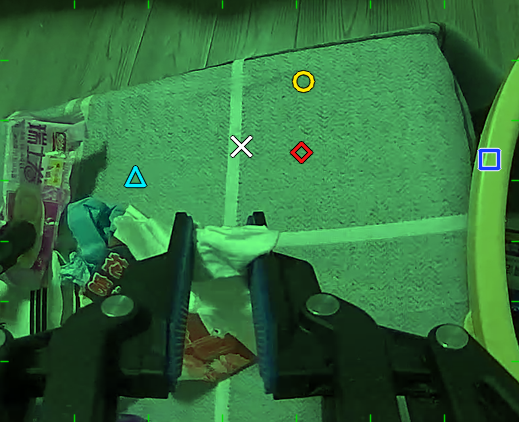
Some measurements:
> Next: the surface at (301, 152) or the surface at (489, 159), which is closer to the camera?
The surface at (489, 159).
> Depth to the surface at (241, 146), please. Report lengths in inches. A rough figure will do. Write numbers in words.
Nine inches.
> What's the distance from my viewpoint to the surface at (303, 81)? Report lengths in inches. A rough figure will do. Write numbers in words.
Nine inches.
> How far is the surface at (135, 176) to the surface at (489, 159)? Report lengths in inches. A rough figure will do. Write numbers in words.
Eight inches.
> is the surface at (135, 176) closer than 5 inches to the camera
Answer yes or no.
No.
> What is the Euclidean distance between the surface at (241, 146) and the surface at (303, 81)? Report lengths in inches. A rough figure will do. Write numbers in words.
Two inches.
